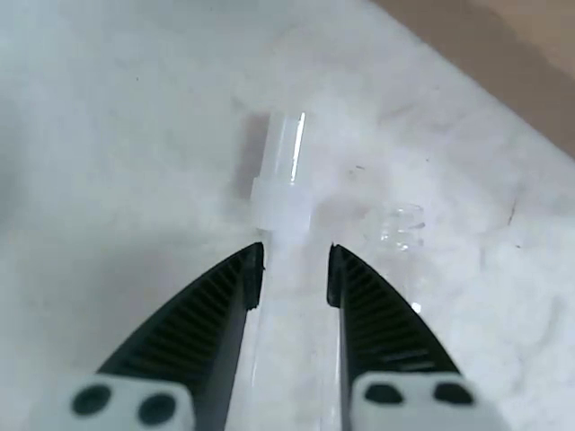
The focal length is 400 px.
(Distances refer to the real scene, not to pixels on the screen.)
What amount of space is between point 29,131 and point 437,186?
0.536 feet

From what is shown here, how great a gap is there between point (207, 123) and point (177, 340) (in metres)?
0.096

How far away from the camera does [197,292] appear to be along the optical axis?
111 mm

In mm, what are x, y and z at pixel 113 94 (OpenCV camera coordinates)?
(-73, -49, 163)

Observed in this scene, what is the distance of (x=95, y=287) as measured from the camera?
0.174 m

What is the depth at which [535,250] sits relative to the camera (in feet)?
0.514

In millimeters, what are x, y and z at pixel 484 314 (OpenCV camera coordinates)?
(75, 39, 161)

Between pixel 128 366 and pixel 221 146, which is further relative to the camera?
pixel 221 146

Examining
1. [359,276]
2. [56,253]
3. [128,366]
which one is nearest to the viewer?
[128,366]

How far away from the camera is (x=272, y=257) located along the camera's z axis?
6.55 inches

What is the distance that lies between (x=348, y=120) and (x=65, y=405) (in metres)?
0.127

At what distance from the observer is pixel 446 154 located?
0.509 feet

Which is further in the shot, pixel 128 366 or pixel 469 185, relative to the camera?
pixel 469 185

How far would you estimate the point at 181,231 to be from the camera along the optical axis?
0.555ft

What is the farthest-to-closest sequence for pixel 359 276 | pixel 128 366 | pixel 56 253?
1. pixel 56 253
2. pixel 359 276
3. pixel 128 366

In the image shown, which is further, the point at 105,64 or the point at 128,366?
the point at 105,64

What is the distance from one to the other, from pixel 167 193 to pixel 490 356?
0.481 feet

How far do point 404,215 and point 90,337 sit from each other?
14.4 centimetres

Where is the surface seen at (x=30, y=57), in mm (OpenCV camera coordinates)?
(-105, -63, 160)

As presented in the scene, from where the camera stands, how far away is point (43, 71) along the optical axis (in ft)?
0.527

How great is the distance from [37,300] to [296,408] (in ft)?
0.397

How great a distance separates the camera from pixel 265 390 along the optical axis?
0.175m

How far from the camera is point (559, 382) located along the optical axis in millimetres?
164
